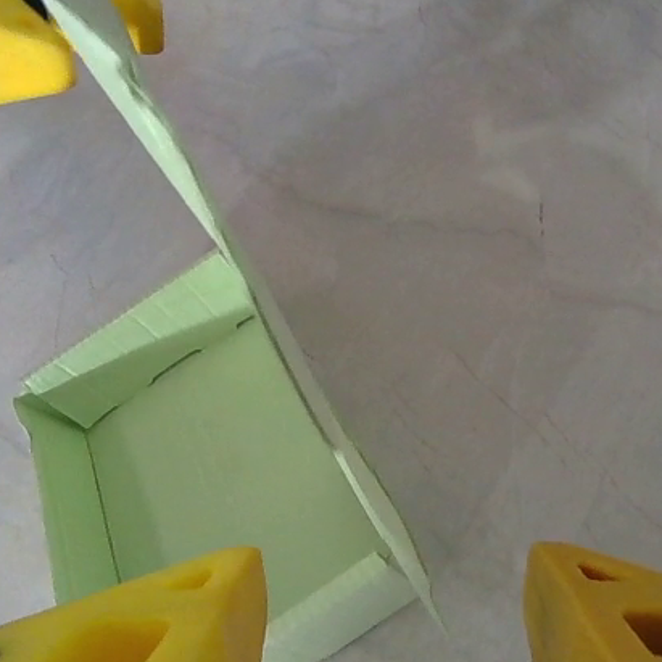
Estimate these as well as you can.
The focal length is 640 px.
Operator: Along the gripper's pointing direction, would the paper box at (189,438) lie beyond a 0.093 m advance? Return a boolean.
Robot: true
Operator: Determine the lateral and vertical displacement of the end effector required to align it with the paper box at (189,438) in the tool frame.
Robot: 0.083 m left, 0.079 m down
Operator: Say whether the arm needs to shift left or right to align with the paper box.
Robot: left
